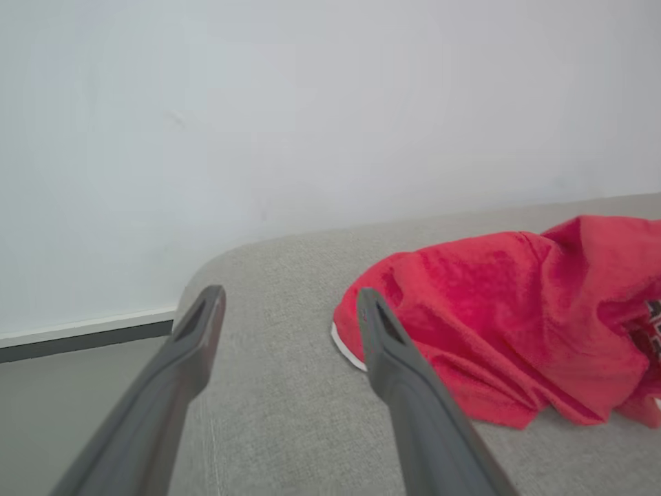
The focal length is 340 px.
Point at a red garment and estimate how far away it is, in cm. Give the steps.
Position in the image: (509, 324)
Opposite edges: (532, 233), (537, 413)
Apparent size = sqrt((537 - 532)^2 + (413 - 233)^2) = 180 px
Actual size ≈ 10.5 cm
Distance from the camera = focal length * actual size / apparent size = 340 * 10.5 / 180 = 19.8 cm
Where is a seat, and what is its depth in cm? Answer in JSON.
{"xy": [281, 386], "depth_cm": 22.8}
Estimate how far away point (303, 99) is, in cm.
53.9
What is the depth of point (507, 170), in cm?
72.4
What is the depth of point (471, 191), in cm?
73.5
